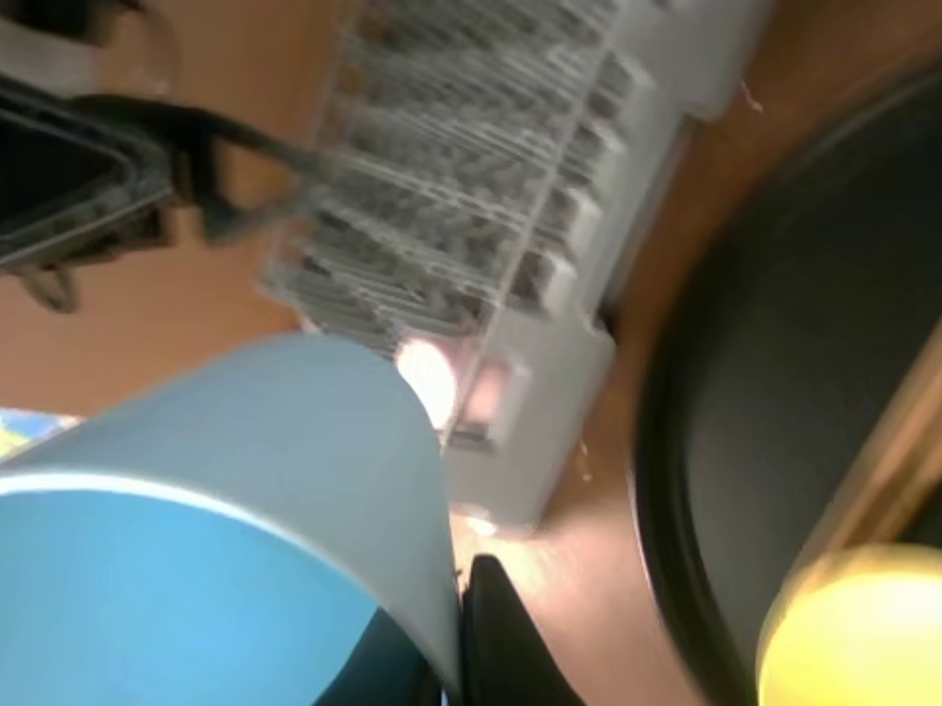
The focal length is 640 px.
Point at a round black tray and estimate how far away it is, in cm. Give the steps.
Location: (838, 261)
Opposite edges: (709, 254), (911, 362)
Size in the image = √((911 - 709)² + (362 - 254)²) = 229 px
Physical size ≈ 11.8 cm
Depth = focal length × physical size / size in the image = 640 × 11.8 / 229 = 33.0 cm
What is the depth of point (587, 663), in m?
0.406
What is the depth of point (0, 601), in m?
0.093
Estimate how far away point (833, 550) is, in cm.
29.4
